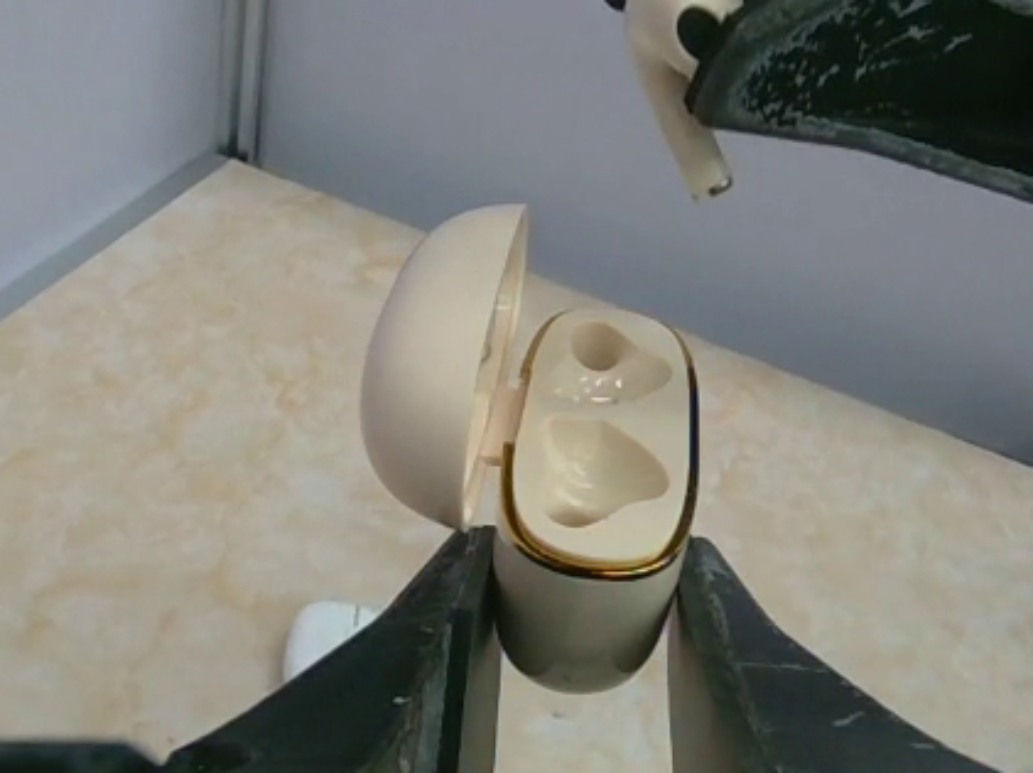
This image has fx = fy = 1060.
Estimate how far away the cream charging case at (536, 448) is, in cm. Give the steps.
Physical span ≈ 3.8 cm
Opposite edges: (437, 520), (684, 342)
Apparent span = √((684 − 437)² + (520 − 342)²) = 304 px
Depth = focal length × physical span ÷ apparent span = 1060 × 3.8 ÷ 304 = 13.2 cm
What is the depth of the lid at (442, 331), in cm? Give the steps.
Physical span ≈ 3.6 cm
Opposite edges: (424, 513), (453, 220)
Apparent span = √((453 − 424)² + (513 − 220)²) = 294 px
Depth = focal length × physical span ÷ apparent span = 1060 × 3.6 ÷ 294 = 13.0 cm
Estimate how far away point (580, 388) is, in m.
0.128
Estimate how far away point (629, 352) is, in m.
0.132
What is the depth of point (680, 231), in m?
0.848
